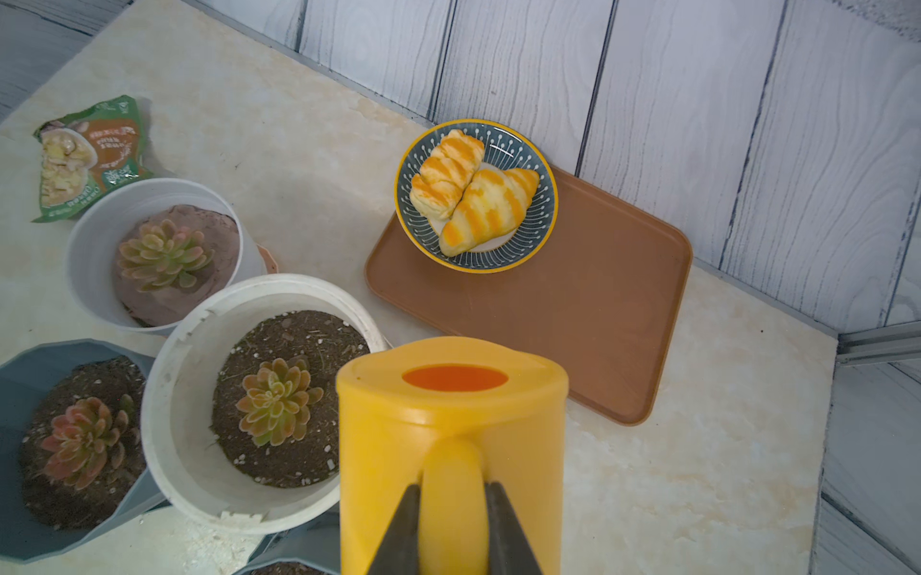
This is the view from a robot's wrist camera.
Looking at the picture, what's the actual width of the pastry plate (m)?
0.207
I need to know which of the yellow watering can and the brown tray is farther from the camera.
brown tray
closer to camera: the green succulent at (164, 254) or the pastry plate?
green succulent
